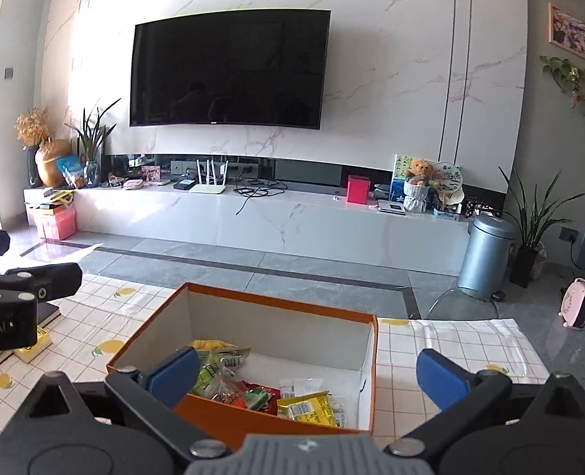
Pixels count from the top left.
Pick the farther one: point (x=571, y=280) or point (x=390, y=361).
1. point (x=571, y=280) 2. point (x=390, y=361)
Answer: 1. point (x=571, y=280)
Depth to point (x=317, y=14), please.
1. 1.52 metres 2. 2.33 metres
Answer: 1. 1.52 metres
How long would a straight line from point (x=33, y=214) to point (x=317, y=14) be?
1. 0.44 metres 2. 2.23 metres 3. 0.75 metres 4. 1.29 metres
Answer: 2. 2.23 metres
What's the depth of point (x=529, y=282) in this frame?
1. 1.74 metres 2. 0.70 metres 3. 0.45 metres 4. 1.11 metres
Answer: 1. 1.74 metres
